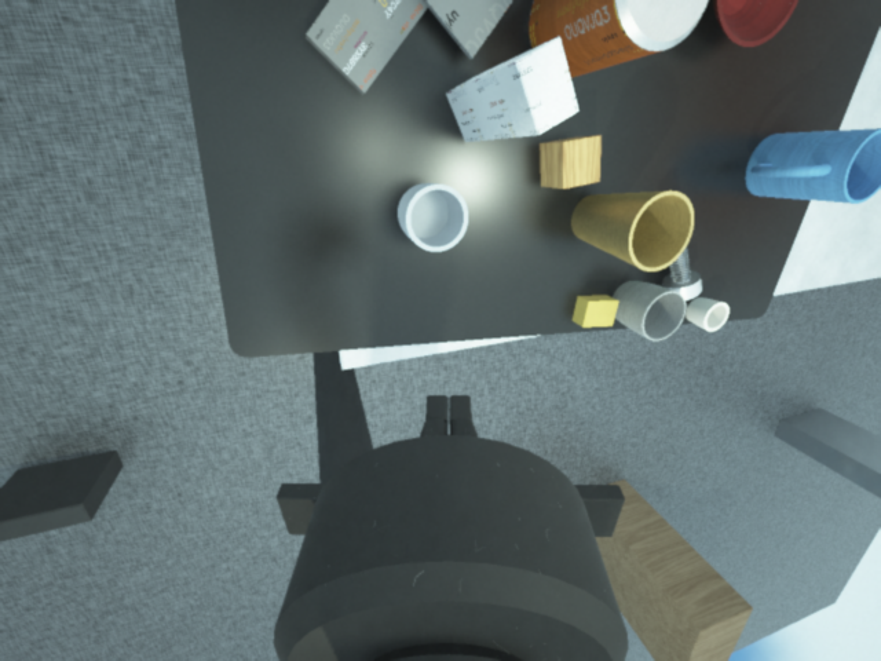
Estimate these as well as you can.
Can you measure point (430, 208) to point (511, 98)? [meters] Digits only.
0.13
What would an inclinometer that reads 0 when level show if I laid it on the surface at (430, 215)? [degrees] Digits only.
0
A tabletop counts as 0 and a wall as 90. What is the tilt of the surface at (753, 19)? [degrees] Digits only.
43
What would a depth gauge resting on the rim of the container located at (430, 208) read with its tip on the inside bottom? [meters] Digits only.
0.04
